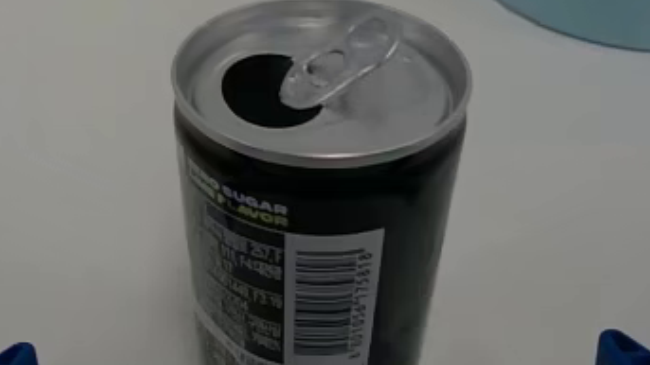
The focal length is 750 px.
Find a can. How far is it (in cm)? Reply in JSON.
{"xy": [319, 176], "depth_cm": 11.3}
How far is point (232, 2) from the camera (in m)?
0.372
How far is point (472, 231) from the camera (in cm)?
24.6
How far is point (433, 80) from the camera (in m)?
0.130
